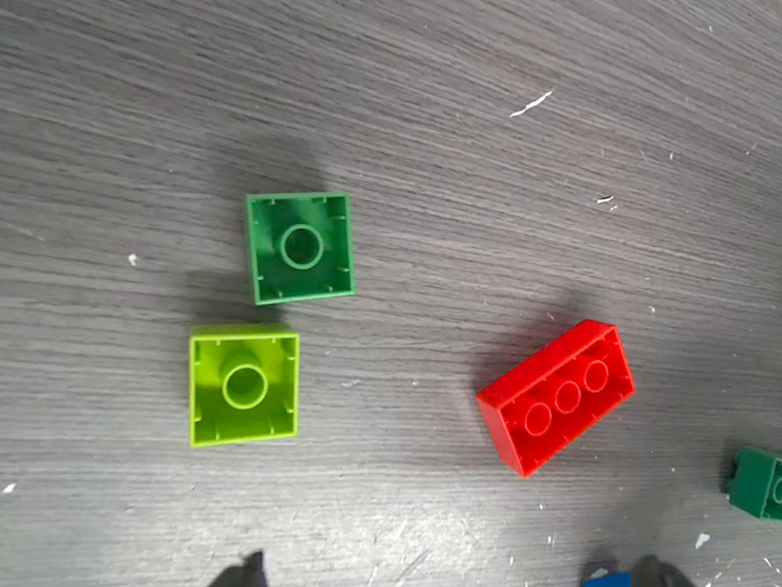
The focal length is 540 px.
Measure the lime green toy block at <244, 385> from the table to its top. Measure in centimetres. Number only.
2.3
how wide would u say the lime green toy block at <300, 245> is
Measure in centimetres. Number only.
3.2
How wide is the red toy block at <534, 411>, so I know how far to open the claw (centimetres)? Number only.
3.7
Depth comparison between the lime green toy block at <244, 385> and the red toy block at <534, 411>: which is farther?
red toy block
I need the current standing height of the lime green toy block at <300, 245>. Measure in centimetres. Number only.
2.1
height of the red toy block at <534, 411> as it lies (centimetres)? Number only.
2.4
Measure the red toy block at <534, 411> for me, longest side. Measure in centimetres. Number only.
6.7
